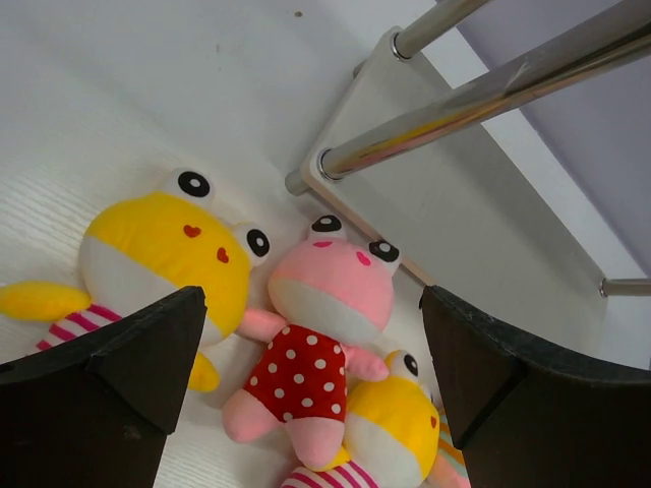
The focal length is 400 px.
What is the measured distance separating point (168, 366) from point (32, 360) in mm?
40

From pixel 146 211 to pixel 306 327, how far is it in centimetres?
14.6

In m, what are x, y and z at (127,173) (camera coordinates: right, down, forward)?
(-0.159, -0.060, 0.313)

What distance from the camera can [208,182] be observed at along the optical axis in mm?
308

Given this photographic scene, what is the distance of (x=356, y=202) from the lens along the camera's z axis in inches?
13.80

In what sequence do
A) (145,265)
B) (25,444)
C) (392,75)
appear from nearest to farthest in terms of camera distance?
(25,444)
(145,265)
(392,75)

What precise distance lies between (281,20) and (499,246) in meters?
0.337

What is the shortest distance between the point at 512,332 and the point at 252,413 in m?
0.257

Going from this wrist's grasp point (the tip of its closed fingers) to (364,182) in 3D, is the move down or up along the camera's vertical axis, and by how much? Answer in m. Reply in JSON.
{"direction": "up", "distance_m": 0.076}

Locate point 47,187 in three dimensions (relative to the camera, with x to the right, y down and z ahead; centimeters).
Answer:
(-20.2, -4.5, 28.4)

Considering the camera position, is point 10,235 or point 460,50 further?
point 460,50

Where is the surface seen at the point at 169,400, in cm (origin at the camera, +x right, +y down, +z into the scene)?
(-4.7, 4.5, 11.7)

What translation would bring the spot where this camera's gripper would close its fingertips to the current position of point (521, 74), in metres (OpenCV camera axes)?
(0.096, -0.098, 0.036)

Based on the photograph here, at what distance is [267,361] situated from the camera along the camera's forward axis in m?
0.324

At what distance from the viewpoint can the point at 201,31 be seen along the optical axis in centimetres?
35.3

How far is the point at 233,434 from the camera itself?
0.298 m

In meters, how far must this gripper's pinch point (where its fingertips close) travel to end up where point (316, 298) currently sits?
0.161

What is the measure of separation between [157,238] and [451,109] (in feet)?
0.633

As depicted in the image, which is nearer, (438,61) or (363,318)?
(363,318)

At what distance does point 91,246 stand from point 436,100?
0.750 ft

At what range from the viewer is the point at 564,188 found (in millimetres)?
669

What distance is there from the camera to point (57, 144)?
0.289 m

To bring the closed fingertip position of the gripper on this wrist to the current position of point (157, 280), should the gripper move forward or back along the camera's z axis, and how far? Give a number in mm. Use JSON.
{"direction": "forward", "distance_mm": 95}

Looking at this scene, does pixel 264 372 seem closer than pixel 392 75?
Yes

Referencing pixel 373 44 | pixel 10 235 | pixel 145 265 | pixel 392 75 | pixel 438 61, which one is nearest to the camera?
pixel 145 265

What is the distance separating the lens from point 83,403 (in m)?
0.077

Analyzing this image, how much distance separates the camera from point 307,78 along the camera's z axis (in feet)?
1.341
